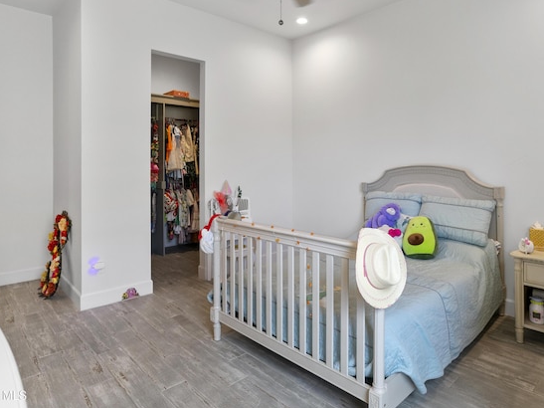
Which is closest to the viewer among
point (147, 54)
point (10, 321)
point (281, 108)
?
point (10, 321)

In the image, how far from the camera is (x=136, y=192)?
134 inches

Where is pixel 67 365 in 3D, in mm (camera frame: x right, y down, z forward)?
(-1282, 1012, 2230)

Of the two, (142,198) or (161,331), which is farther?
(142,198)

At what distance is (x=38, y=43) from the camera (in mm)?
3821

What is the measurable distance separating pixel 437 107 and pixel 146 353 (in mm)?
3179

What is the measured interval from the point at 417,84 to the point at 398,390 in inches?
111

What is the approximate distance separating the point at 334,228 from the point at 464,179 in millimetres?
1556

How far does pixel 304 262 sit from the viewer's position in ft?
6.23

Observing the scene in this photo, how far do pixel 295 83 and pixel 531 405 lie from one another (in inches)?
156

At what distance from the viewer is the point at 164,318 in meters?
2.92

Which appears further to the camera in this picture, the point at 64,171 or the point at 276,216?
the point at 276,216

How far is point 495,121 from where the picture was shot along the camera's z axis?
293 cm

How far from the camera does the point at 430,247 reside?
270cm

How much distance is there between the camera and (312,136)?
4.43 m

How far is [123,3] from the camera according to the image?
322cm

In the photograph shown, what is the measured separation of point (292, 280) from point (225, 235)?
713 millimetres

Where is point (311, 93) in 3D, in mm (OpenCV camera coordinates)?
(498, -1385, 4403)

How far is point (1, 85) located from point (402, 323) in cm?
431

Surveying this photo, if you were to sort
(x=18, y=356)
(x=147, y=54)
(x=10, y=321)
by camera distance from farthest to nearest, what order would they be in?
(x=147, y=54)
(x=10, y=321)
(x=18, y=356)

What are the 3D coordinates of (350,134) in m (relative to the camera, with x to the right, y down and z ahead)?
(0.90, -0.79, 4.02)

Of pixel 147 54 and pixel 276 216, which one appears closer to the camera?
pixel 147 54

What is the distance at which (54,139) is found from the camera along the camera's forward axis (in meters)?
3.92
